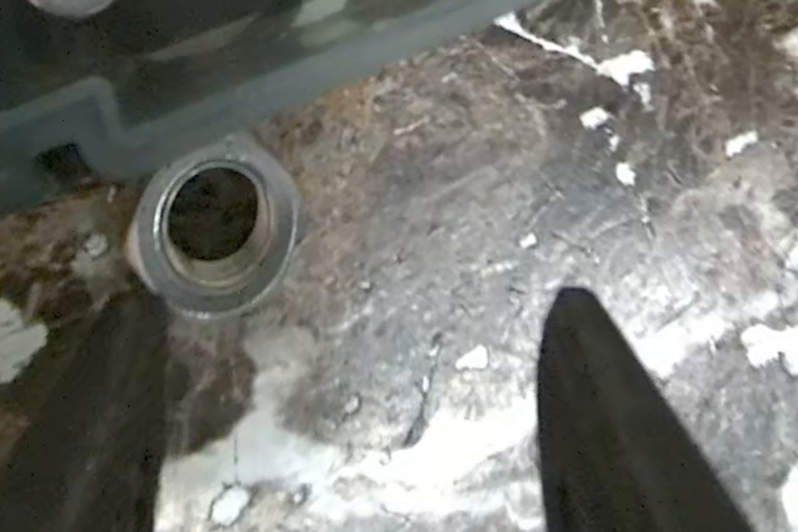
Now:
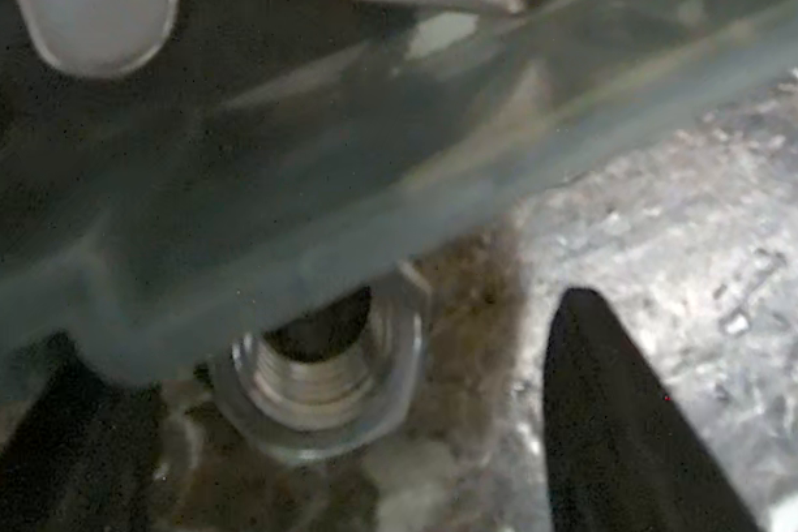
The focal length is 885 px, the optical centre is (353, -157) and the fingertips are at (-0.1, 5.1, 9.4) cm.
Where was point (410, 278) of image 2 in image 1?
[289, 186]
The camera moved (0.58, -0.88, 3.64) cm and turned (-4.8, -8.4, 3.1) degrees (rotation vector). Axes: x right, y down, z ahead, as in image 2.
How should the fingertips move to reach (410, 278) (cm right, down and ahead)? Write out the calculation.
Match in image 1: (289, 186)
Lens distortion: small
Corrected for the turn = (289, 186) rotated by (4.8, 8.4, -3.1) degrees = (435, 103)
Shift in y = 103 - 278 = -175 px
Pixels from centre = 103 - (-157) = 260 px
Depth = (focal length · move down - pixels from centre · move ahead) / shift = (885 · (-0.88) - 260 · 3.64) / (-175) = (-778.8 - 946.4) / (-175) = -1725.2 / (-175) = 9.9 cm
Right of the camera ≈ 0.6 cm
Down from the camera ≈ 4.5 cm
Offset = (right, down, depth) - fingertips = (0.6, 4.5, 9.9) - (-0.1, 5.1, 9.4) = (0.7, -0.6, 0.5) cm
Between the fingers? maybe
